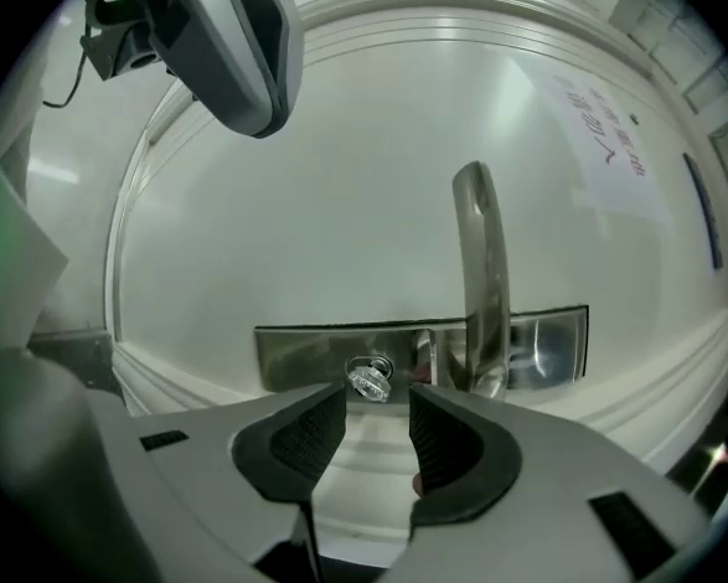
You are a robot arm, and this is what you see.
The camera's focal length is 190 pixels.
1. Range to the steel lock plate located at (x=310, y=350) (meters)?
0.164 m
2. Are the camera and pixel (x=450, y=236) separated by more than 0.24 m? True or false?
False
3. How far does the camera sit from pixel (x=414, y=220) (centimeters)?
15.3 cm
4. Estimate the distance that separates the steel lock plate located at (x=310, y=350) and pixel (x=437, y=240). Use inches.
5.8 in
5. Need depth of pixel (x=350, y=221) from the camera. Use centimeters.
16.6 cm
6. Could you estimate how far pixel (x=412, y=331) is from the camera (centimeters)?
14.2 cm
